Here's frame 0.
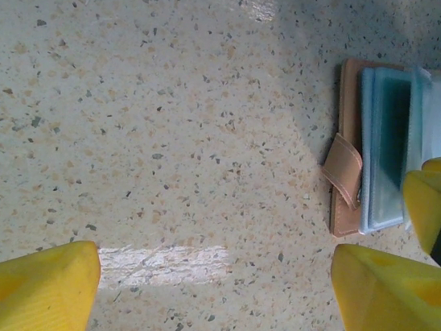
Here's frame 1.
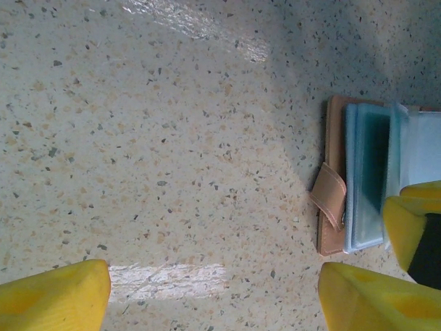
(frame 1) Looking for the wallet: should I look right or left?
Right
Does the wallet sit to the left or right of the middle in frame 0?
Right
